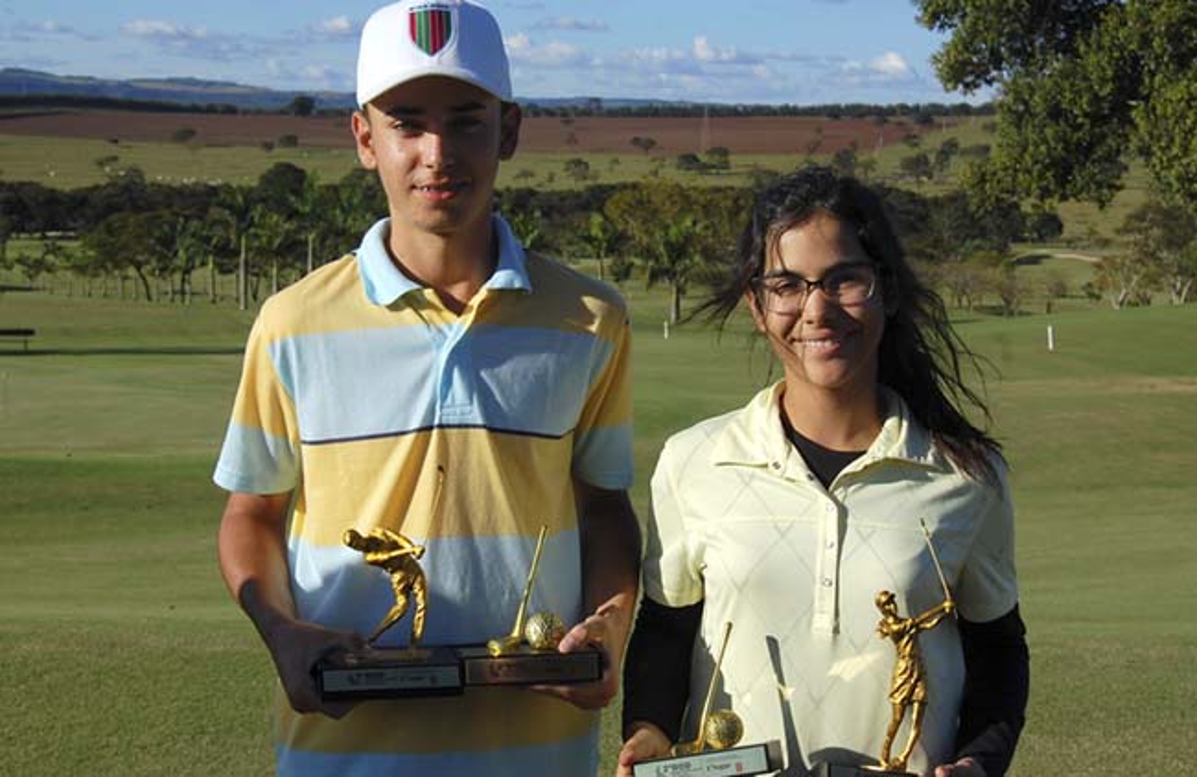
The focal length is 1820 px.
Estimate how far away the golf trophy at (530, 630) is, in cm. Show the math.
Edges: (544, 526), (543, 685)
Physical size ≈ 28.6 cm
Apparent size = √((544 - 543)² + (685 - 526)²) = 159 px
Depth = focal length × physical size / apparent size = 1820 × 28.6 / 159 = 327.4 cm
